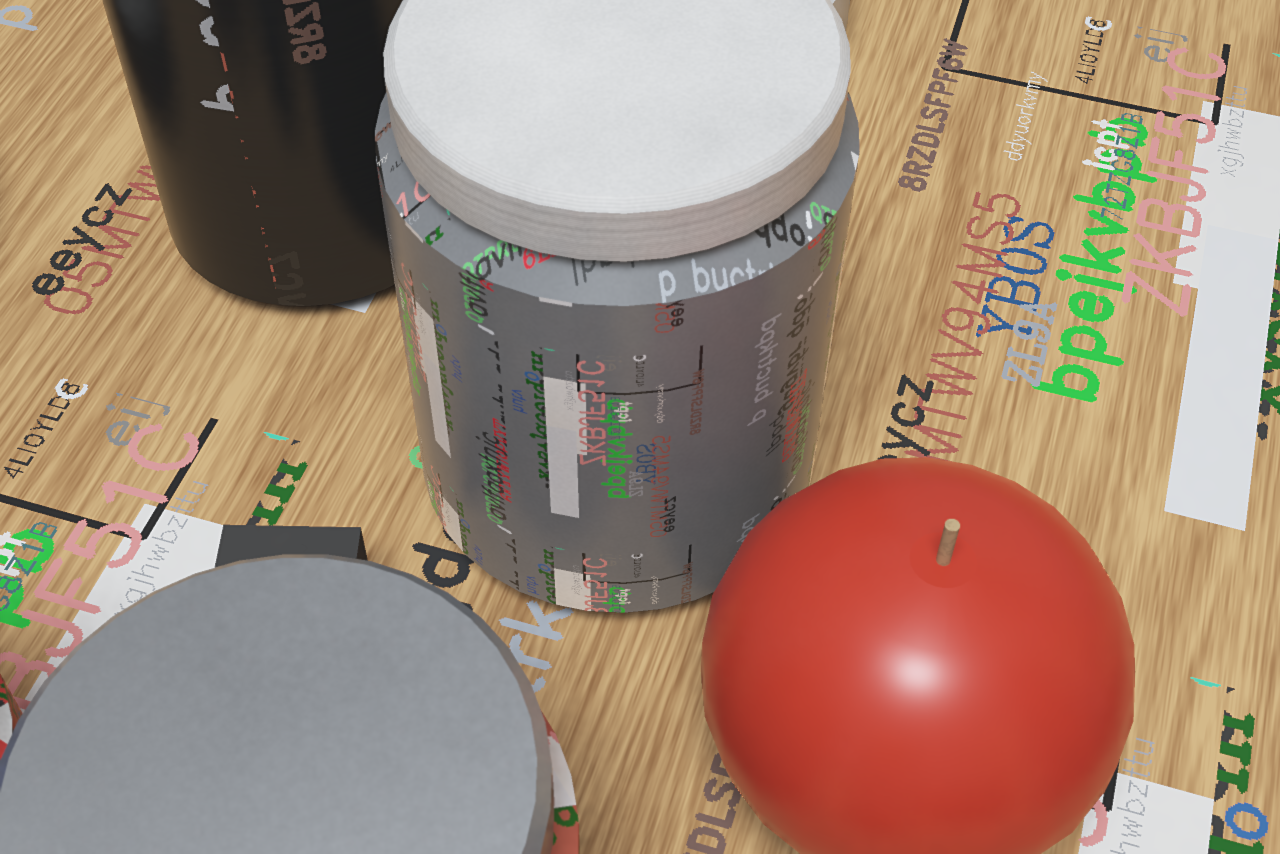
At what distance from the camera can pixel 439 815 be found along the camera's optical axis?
230 millimetres

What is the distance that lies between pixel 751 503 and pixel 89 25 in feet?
0.86

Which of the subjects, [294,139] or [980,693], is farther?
[294,139]

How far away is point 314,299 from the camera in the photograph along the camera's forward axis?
0.41 metres

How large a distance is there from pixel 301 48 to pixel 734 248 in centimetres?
11.9

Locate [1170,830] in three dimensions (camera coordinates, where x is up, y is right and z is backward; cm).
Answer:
(-8.0, 10.5, -33.6)

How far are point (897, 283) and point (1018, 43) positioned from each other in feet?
0.34

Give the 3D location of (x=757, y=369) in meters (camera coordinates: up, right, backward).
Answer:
(0.010, 0.021, -0.310)

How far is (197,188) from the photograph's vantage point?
1.275 feet

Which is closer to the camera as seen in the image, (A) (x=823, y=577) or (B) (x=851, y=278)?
(A) (x=823, y=577)

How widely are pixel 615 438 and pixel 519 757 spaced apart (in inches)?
3.51

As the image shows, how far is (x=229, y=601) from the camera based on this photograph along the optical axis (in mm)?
251

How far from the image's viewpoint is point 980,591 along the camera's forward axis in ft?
0.93

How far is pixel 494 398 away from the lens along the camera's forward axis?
0.31 metres

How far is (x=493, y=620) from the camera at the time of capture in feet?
1.20

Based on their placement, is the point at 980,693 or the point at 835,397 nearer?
the point at 980,693

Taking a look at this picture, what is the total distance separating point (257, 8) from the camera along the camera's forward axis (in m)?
0.34
